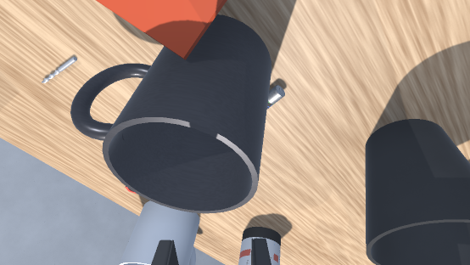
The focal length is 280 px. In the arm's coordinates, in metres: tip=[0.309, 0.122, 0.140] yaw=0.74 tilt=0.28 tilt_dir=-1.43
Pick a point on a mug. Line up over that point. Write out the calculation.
Mug: at (195, 99)
Where the gripper would land: (252, 70)
Offset right in the picture ≈ -0.017 m
Offset up in the picture ≈ 0.037 m (as if seen from straight overhead; perspective puts the point's pixel below the landing spot)
Picture right, in the arm's axes = (cos(yaw), sin(yaw)) = (cos(0.74), sin(0.74)) = (0.738, 0.674)
Picture up, in the arm's axes = (-sin(yaw), cos(yaw)) = (-0.674, 0.738)
Move = offset right × picture right + offset up × picture up = -0.017 × (0.738, 0.674) + 0.037 × (-0.674, 0.738) = (-0.037, 0.016) m
New position = tip + move = (0.309, 0.122) + (-0.037, 0.016) = (0.272, 0.138) m
Length of the move = √((-0.037)² + 0.016²) = 0.040 m
Lined up already (within 0.02 m)? 0.040 ≥ 0.02, so no
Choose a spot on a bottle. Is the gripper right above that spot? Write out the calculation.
Bottle: at (246, 252)
Where the gripper would land: (252, 70)
Offset right in the picture ≈ 0.004 m
Offset up in the picture ≈ -0.265 m
Picture right, in the arm's axes = (cos(yaw), sin(yaw)) = (cos(0.74), sin(0.74)) = (0.738, 0.674)
Picture up, in the arm's axes = (-sin(yaw), cos(yaw)) = (-0.674, 0.738)
Move = offset right × picture right + offset up × picture up = 0.004 × (0.738, 0.674) + (-0.265) × (-0.674, 0.738) = (0.182, -0.193) m
New position = tip + move = (0.309, 0.122) + (0.182, -0.193) = (0.491, -0.071) m
Length of the move = √(0.182² + (-0.193)²) = 0.265 m
Lined up (within 0.02 m)? 0.265 ≥ 0.02, so no
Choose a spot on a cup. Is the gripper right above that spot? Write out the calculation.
Cup: at (426, 193)
Where the gripper would land: (252, 70)
Offset right in the picture ≈ 0.114 m
Offset up in the picture ≈ -0.030 m
Picture right, in the arm's axes = (cos(yaw), sin(yaw)) = (cos(0.74), sin(0.74)) = (0.738, 0.674)
Picture up, in the arm's axes = (-sin(yaw), cos(yaw)) = (-0.674, 0.738)
Move = offset right × picture right + offset up × picture up = 0.114 × (0.738, 0.674) + (-0.030) × (-0.674, 0.738) = (0.104, 0.055) m
New position = tip + move = (0.309, 0.122) + (0.104, 0.055) = (0.413, 0.177) m
Length of the move = √(0.104² + 0.055²) = 0.118 m
Lined up (within 0.02 m)? 0.118 ≥ 0.02, so no
